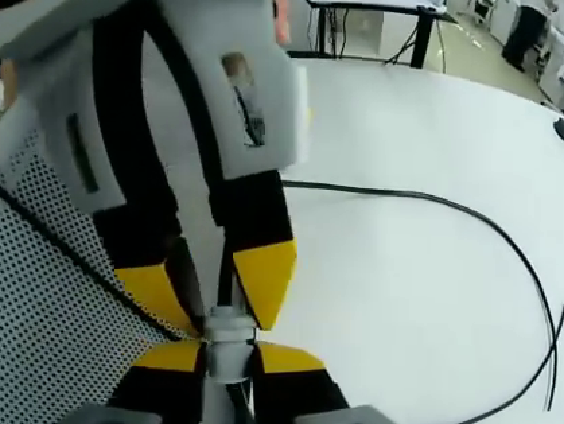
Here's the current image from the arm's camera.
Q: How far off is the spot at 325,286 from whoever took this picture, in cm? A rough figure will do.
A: Roughly 28 cm
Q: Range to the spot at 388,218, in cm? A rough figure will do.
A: Roughly 31 cm
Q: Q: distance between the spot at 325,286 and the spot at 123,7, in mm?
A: Roughly 271 mm
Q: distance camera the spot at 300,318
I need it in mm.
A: Roughly 259 mm
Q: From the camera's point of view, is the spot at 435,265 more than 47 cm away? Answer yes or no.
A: No
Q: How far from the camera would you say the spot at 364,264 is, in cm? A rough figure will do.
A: Roughly 29 cm
